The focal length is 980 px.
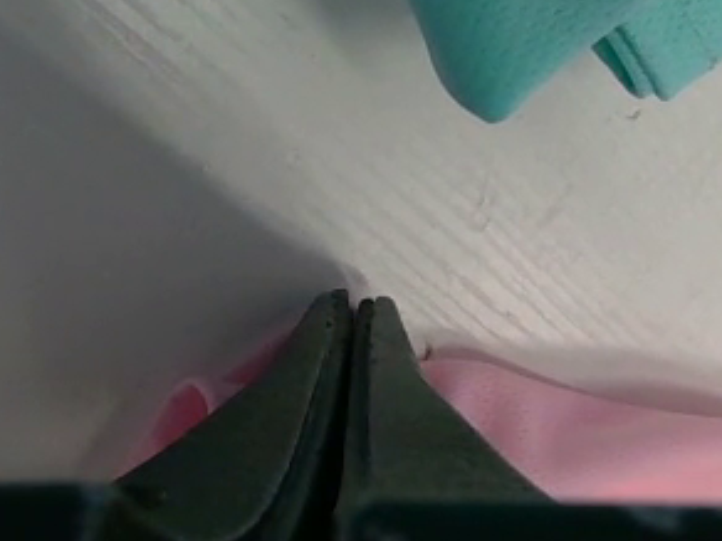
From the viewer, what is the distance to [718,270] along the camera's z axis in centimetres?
18.8

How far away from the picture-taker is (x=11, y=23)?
0.117m

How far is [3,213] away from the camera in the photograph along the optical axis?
126 millimetres

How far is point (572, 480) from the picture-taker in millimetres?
186

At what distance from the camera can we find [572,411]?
0.182m

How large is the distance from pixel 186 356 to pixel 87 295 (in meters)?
0.018

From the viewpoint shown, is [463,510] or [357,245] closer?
[463,510]

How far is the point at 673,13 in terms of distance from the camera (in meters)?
0.118

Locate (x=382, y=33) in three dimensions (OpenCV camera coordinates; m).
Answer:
(0.003, -0.034, 0.138)

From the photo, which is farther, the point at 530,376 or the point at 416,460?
the point at 530,376

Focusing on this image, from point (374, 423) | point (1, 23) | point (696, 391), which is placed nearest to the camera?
point (374, 423)

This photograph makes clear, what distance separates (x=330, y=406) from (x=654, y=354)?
10.8cm

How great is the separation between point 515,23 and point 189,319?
0.230 feet

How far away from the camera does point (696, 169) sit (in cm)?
17.5

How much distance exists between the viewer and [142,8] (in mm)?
123

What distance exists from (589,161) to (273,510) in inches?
4.27

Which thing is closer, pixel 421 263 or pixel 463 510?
pixel 463 510

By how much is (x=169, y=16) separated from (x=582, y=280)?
0.088 metres

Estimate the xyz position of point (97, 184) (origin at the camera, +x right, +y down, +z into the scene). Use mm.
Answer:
(-35, -12, 129)

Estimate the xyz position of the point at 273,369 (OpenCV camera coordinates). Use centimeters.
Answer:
(-1.0, 1.1, 11.0)

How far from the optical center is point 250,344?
14.9 centimetres

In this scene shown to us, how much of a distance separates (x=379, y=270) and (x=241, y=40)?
0.143ft

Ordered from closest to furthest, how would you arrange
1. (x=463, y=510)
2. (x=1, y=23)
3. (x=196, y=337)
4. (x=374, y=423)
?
(x=463, y=510) < (x=374, y=423) < (x=1, y=23) < (x=196, y=337)
